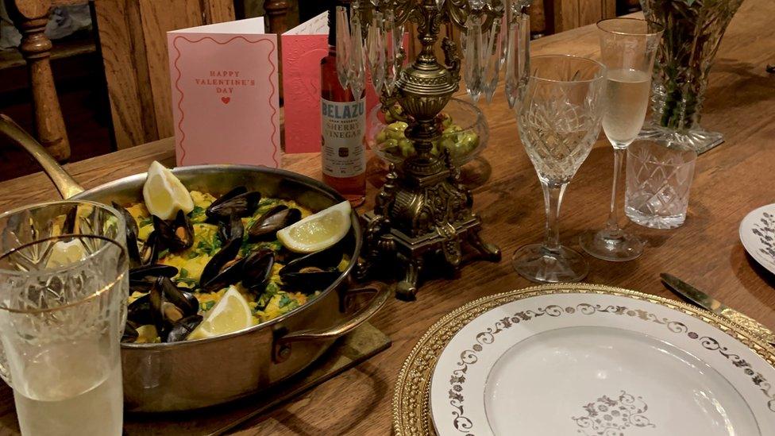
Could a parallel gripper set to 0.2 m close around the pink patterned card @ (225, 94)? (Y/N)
Y
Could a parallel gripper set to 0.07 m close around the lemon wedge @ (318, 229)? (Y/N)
Y
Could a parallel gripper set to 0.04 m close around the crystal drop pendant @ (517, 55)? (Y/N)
Y
